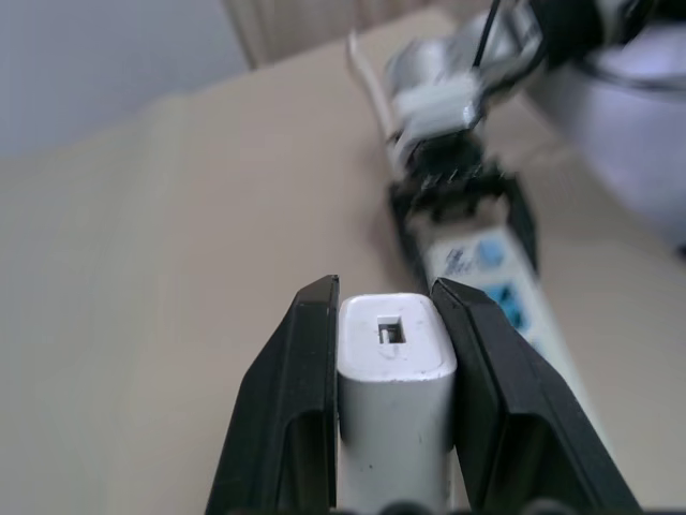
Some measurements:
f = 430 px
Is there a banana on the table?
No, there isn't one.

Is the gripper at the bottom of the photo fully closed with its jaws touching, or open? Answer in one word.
Open

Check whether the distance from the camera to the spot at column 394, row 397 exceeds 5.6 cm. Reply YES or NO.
YES

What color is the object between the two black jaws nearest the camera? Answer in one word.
White

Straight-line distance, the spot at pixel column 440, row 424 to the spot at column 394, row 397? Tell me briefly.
About 1.0 cm, straight-line.

